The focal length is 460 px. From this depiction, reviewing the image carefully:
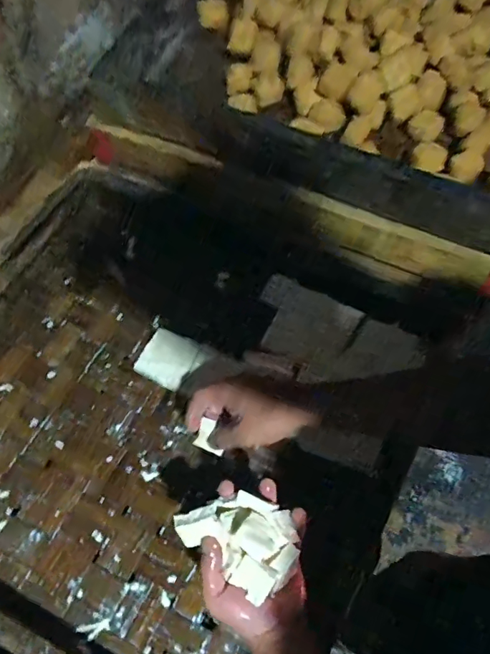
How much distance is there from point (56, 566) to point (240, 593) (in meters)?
0.231

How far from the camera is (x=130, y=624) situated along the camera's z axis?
0.437 metres

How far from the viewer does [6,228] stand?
1.027 m

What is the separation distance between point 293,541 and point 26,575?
307 millimetres

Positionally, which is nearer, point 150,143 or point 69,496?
point 69,496

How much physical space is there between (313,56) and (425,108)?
0.521ft

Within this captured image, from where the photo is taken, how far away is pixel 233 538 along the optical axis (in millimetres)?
391

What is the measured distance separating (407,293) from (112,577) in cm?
51.5

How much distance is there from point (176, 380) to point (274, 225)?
252 millimetres

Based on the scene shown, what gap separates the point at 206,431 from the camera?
19.86 inches

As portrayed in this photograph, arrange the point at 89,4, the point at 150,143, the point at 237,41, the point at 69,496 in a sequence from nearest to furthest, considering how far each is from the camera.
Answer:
the point at 69,496
the point at 150,143
the point at 237,41
the point at 89,4

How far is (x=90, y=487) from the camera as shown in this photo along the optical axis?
0.519 m

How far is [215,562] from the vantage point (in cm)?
37.8

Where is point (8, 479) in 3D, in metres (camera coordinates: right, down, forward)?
(-0.292, 0.189, 0.518)

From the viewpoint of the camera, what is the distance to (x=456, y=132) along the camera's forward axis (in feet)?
2.324

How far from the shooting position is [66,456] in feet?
1.774

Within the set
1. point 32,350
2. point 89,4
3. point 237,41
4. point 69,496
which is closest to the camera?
point 69,496

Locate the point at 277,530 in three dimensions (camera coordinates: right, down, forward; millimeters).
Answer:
(30, 194, 406)

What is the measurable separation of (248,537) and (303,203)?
438mm

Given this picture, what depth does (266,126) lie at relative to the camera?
64.4 cm

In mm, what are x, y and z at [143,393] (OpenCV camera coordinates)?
(-138, 96, 604)

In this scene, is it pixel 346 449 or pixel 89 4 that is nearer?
pixel 346 449
